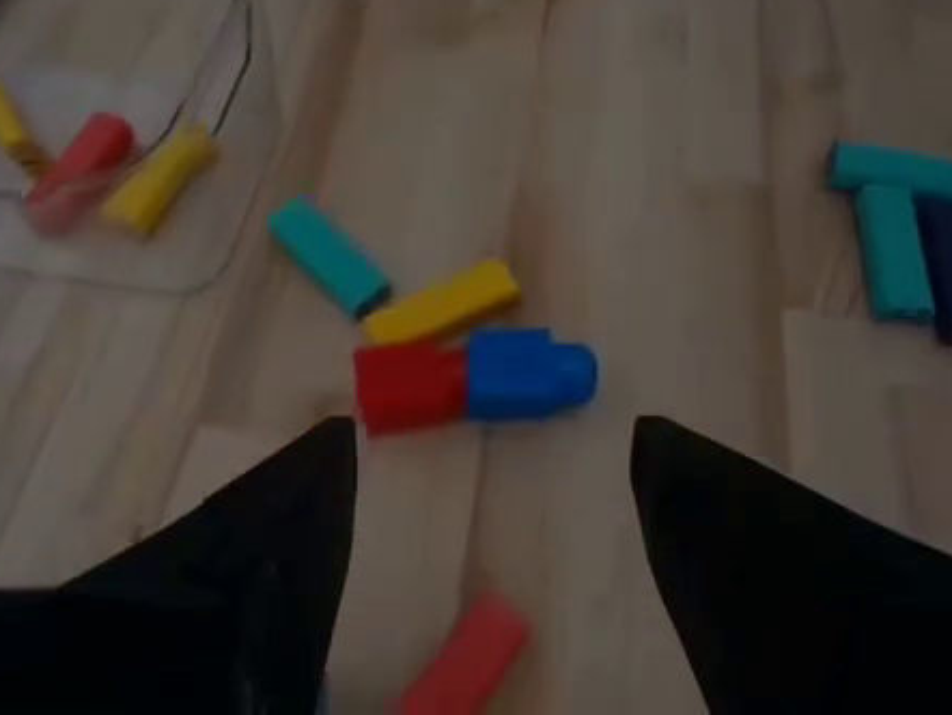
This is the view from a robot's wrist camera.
How much does the wrist need to advance for the fingertips to be even with the red block at (408, 373)? (in millimeters) Number only. 185
What distance along the pointing axis separates the jaws from the small blue block at (888, 220)? (in millimeters) Number only. 257
Should the hand be moved left or right to match up with the red block at (408, 373)? left
Is the small blue block at (888, 220) leftward or rightward of the gripper? right
